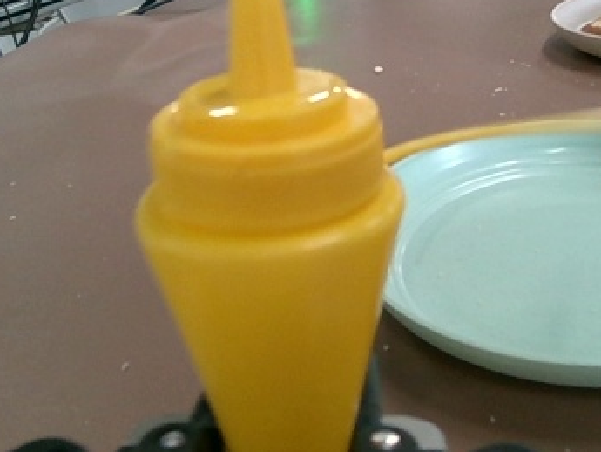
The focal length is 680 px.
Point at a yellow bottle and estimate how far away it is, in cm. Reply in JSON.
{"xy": [272, 203], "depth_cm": 8.7}
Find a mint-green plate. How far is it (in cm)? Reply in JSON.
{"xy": [546, 267], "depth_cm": 29.8}
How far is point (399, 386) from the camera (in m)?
0.25
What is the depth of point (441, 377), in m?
0.25
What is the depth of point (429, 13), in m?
0.77
